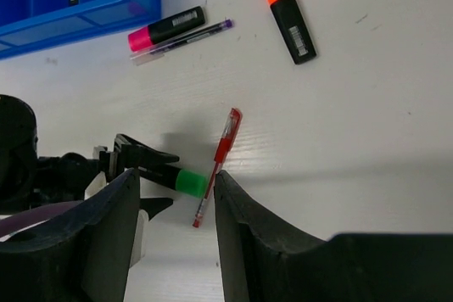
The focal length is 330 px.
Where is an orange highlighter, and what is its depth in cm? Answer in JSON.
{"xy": [288, 5], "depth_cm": 35.7}
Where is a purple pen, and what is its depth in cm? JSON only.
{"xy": [181, 42], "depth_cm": 41.9}
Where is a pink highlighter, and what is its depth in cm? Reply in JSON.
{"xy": [164, 27], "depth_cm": 41.9}
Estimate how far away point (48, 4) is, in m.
0.474
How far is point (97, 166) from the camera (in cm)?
31.9
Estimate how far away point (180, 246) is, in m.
0.413
